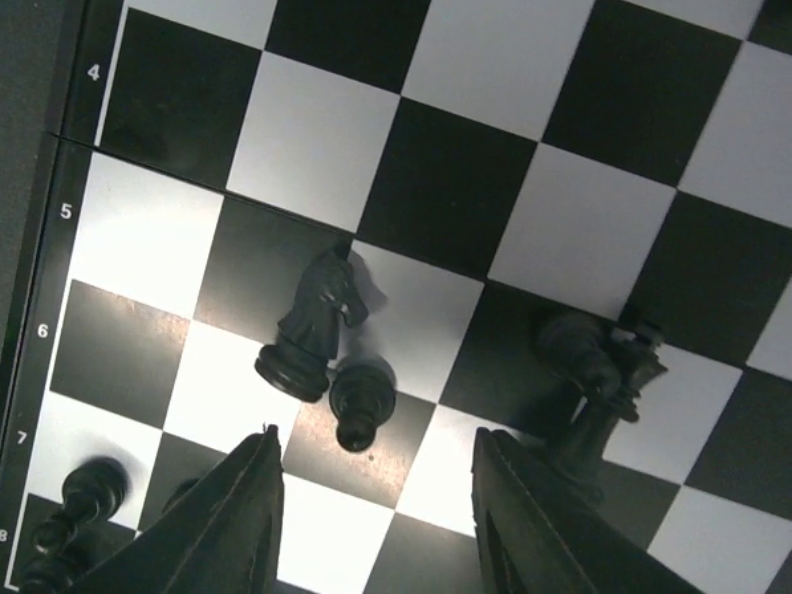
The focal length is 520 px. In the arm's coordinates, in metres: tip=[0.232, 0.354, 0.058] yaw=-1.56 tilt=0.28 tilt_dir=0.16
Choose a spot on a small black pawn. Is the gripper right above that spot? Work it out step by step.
Small black pawn: pixel (362, 398)
Going straight down, the gripper lands at: (378, 432)
Error right in the picture ≈ -0.003 m
Error up in the picture ≈ 0.003 m
Picture right, in the arm's axes = (cos(yaw), sin(yaw)) = (cos(-1.56), sin(-1.56)) = (0.011, -1.000)
Picture up, in the arm's axes = (-sin(yaw), cos(yaw)) = (1.000, 0.011)
Move = error right × picture right + error up × picture up = -0.003 × (0.011, -1.000) + 0.003 × (1.000, 0.011) = (0.003, 0.003) m
Goal = tip + move = (0.232, 0.354) + (0.003, 0.003) = (0.235, 0.357) m
Distance to move = √(0.003² + 0.003²) = 0.004 m
Lined up (within 0.02 m)? 0.004 < 0.02, so yes
